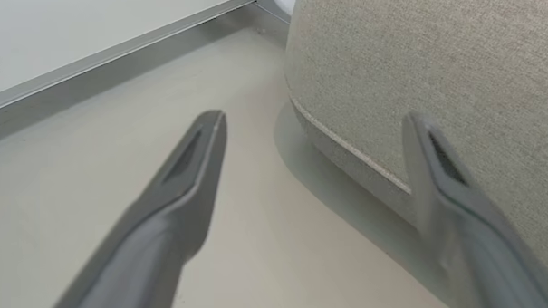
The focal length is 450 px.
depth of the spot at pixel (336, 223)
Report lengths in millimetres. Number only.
506
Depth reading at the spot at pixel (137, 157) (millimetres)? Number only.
540
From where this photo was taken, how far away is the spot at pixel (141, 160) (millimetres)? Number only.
538
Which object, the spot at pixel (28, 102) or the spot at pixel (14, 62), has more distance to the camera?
spot at pixel (28, 102)
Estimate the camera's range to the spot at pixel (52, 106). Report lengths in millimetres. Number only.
578
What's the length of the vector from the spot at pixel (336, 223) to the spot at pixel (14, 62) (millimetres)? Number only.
398
